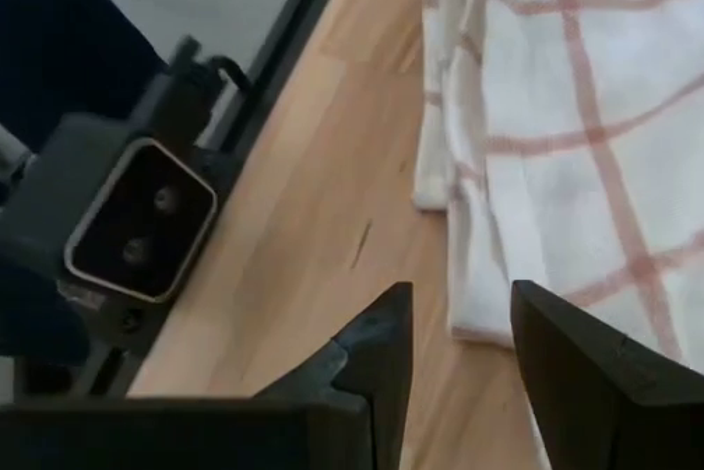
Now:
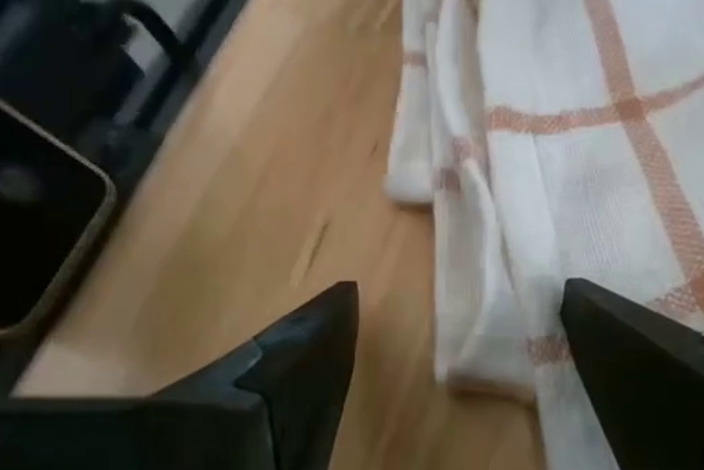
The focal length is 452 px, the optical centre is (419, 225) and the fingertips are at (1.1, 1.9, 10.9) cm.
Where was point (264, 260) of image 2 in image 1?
[325, 251]
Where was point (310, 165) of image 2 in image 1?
[355, 180]
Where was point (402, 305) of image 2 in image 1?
[424, 282]
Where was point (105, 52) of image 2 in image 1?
[208, 102]
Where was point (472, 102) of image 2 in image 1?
[476, 132]
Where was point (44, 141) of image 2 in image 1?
[181, 170]
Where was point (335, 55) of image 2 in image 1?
[372, 93]
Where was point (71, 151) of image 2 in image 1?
[196, 176]
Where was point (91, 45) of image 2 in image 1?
[201, 97]
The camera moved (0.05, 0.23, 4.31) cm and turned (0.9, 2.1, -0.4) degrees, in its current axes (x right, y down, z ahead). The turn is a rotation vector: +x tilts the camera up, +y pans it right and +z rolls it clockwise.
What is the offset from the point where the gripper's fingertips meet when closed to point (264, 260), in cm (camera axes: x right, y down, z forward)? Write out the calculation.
In image 1: (325, 251)
Lens distortion: small
With the camera's turn undone = (325, 251) rotated by (-0.9, -2.1, 0.4) degrees = (307, 258)
Disparity in x = 307 - 264 = 43 px
Pixels from centre = 307 - 419 = -112 px
Depth = (focal length * move right - pixels from centre * move ahead) / disparity = (452 * 0.05 - (-112) * 4.31) / 43 = (22.6 - (-482.72)) / 43 = 505.32 / 43 = 11.8 cm
Right of the camera = (x - centre x) * depth / focal length = (264 - 419) * 11.8 / 452 = -4.0 cm
Down from the camera = (y - centre y) * depth / focal length = (260 - 225) * 11.8 / 452 = 0.9 cm
Offset = (right, down, depth) - fingertips = (-4.0, 0.9, 11.8) - (1.1, 1.9, 10.9) = (-5.1, -1.0, 0.9) cm
Is that point where the fingertips would close? no
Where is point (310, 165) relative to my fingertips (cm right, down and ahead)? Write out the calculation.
In image 1: (355, 180)
Lens distortion: small
With the camera's turn undone = (355, 180) rotated by (-0.9, -2.1, 0.4) degrees = (338, 186)
Disparity in x = 338 - 310 = 28 px
Pixels from centre = 338 - 419 = -81 px
Depth = (focal length * move right - pixels from centre * move ahead) / disparity = (452 * 0.05 - (-81) * 4.31) / 28 = (22.6 - (-349.11)) / 28 = 371.71 / 28 = 13.3 cm
Right of the camera = (x - centre x) * depth / focal length = (310 - 419) * 13.3 / 452 = -3.2 cm
Down from the camera = (y - centre y) * depth / focal length = (165 - 225) * 13.3 / 452 = -1.8 cm
Offset = (right, down, depth) - fingertips = (-3.2, -1.8, 13.3) - (1.1, 1.9, 10.9) = (-4.3, -3.7, 2.4) cm
Is that point where the fingertips would close? no
